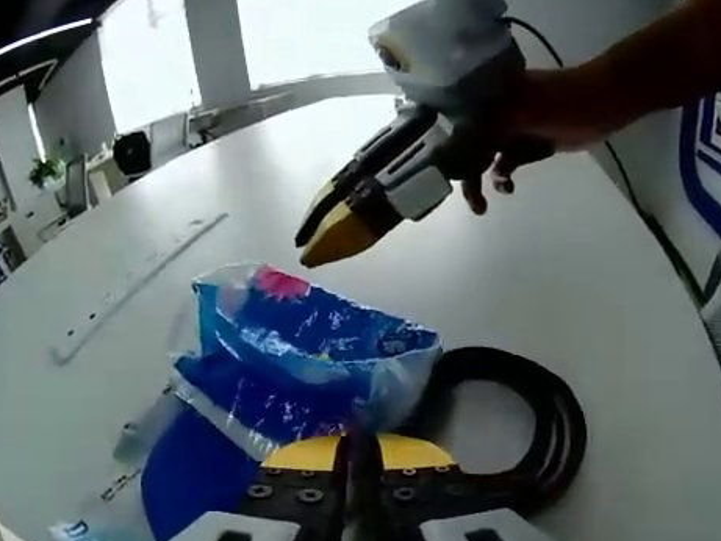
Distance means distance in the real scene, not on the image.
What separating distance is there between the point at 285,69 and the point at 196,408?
2779 millimetres

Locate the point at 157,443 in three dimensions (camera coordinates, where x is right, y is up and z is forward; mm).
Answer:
(-116, -97, 144)

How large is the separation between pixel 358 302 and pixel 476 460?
0.14 metres

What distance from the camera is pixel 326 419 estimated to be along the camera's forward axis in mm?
128

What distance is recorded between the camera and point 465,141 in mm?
153

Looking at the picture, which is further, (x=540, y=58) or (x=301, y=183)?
(x=540, y=58)

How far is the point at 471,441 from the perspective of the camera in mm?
149

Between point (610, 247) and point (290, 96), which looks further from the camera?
point (290, 96)

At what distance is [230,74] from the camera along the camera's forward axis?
2.37 metres

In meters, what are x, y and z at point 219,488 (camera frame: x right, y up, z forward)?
(-0.069, -0.106, 0.126)

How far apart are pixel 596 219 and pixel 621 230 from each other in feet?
0.12

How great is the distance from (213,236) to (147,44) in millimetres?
3720

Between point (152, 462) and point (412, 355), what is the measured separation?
0.15 m

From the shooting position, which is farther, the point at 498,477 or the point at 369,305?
the point at 369,305

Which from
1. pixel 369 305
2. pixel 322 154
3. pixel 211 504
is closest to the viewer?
pixel 211 504

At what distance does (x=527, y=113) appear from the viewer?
6.22 inches

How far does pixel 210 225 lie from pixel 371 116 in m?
0.73

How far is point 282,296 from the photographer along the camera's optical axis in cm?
18.1

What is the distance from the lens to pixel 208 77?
2432 millimetres

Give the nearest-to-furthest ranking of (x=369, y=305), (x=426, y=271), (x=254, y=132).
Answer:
1. (x=369, y=305)
2. (x=426, y=271)
3. (x=254, y=132)

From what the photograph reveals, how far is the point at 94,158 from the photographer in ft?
7.86

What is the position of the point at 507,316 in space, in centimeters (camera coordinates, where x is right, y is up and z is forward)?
(10.6, -3.2, 22.1)

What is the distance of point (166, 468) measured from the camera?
0.433ft
